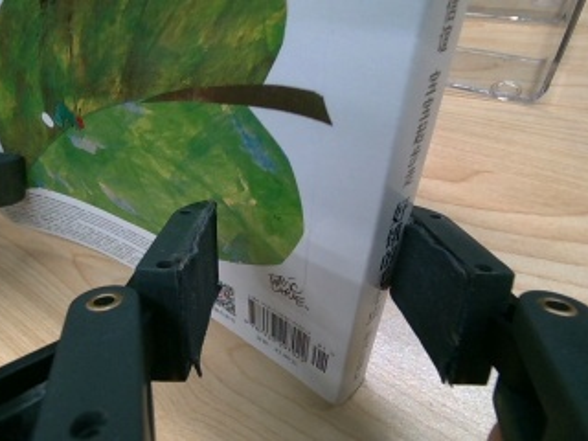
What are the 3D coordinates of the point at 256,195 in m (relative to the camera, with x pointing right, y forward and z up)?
(-0.008, 0.089, 0.006)

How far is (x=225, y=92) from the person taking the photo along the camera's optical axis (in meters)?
0.08

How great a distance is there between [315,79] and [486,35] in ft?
0.85

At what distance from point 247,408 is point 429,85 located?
0.369 feet

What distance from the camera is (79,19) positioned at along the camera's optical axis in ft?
0.32

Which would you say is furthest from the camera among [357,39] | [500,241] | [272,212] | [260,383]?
[500,241]

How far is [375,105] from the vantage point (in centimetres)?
6.5

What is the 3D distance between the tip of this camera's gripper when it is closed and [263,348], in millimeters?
48

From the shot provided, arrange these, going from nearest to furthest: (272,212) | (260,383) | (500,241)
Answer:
(272,212) → (260,383) → (500,241)

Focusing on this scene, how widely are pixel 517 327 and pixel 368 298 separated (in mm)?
29

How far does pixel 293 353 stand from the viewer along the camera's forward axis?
4.54 inches

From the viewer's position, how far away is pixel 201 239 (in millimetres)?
80

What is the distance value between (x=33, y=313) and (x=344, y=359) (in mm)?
140

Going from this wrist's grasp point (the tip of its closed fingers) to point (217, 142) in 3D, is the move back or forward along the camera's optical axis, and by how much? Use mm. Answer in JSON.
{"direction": "back", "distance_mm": 25}

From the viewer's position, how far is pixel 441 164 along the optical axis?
196 millimetres

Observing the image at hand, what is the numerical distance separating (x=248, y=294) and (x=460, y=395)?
0.243ft

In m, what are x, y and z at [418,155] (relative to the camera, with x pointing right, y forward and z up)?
(0.022, 0.074, 0.012)

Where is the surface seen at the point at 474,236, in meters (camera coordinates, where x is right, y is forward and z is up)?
(0.073, 0.166, -0.006)

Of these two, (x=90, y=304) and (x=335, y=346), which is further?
(x=335, y=346)

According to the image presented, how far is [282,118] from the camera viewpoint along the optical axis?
0.250 feet

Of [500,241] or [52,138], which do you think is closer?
[52,138]

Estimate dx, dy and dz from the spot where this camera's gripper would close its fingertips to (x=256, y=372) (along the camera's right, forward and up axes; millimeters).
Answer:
(-16, 26, -46)

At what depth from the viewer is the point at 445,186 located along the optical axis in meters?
0.19

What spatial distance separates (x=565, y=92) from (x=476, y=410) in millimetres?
185

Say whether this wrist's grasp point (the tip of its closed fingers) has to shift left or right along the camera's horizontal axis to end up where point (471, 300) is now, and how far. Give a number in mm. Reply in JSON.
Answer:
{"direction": "right", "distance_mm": 28}

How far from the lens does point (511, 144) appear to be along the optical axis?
201mm

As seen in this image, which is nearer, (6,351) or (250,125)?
(250,125)
